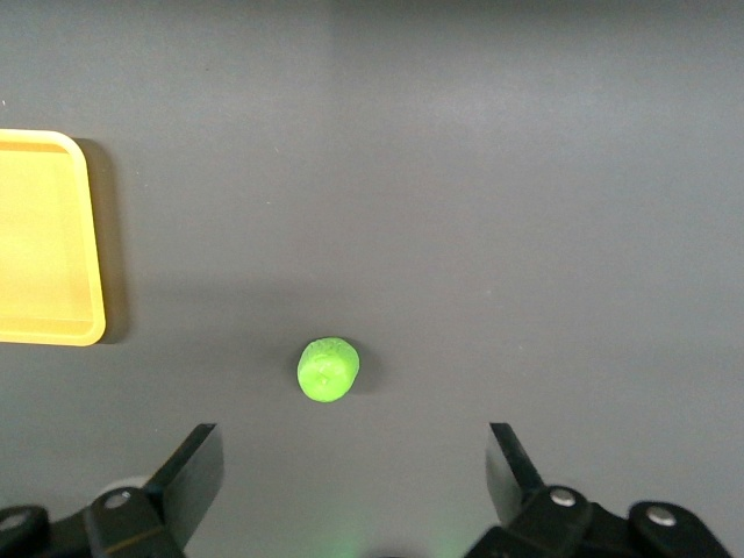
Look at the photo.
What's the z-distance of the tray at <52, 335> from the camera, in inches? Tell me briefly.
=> Measured from the camera, the tray at <52, 335> is 23.0 inches away.
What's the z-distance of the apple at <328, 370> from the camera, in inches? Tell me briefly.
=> Measured from the camera, the apple at <328, 370> is 20.8 inches away.
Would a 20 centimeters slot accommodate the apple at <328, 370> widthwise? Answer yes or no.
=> yes
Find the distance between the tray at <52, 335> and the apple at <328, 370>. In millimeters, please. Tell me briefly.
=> A string stretched from the tray at <52, 335> to the apple at <328, 370> would measure 373 millimeters.
